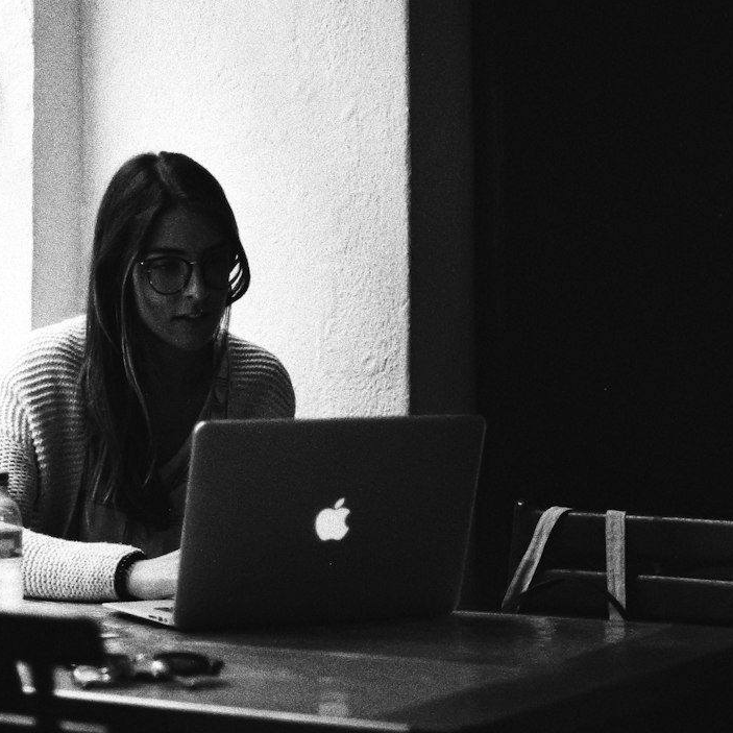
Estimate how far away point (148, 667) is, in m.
1.962
